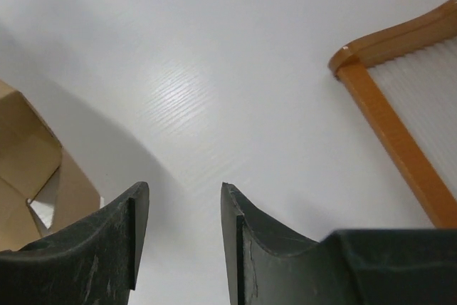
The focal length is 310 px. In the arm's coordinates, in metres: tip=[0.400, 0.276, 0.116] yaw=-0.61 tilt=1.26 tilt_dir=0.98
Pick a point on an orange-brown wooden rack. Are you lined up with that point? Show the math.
Orange-brown wooden rack: at (387, 128)
Going straight down, the gripper lands at: (195, 227)
Error right in the picture ≈ 0.155 m
Error up in the picture ≈ 0.073 m
Picture right, in the arm's axes = (cos(yaw), sin(yaw)) = (cos(-0.61), sin(-0.61)) = (0.820, -0.573)
Picture up, in the arm's axes = (-sin(yaw), cos(yaw)) = (0.573, 0.820)
Move = error right * picture right + error up * picture up = 0.155 * (0.820, -0.573) + 0.073 * (0.573, 0.820) = (0.169, -0.029) m
Target = tip + move = (0.400, 0.276) + (0.169, -0.029) = (0.569, 0.247) m
Distance to move = sqrt(0.169^2 + (-0.029)^2) = 0.171 m
Lined up (within 0.02 m)? 0.171 >= 0.02, so no
